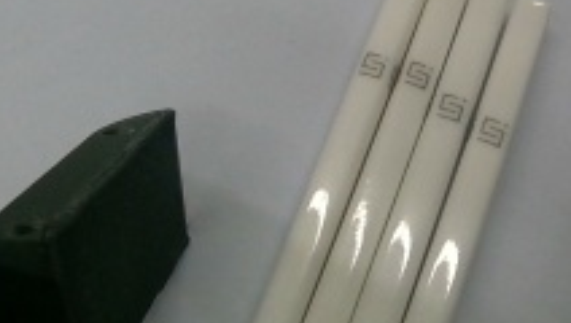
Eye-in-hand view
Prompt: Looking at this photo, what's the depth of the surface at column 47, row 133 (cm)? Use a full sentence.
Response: In this image, the depth of the surface at column 47, row 133 is roughly 11.7 cm.

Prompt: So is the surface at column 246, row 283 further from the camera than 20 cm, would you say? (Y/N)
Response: N.

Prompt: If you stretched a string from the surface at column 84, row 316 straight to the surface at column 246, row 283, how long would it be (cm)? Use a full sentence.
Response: A string stretched from the surface at column 84, row 316 to the surface at column 246, row 283 would measure 3.7 cm.

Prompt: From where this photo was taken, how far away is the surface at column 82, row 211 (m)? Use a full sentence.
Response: The surface at column 82, row 211 is at a depth of 0.067 m.

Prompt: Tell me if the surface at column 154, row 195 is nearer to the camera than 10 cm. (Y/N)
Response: Y.

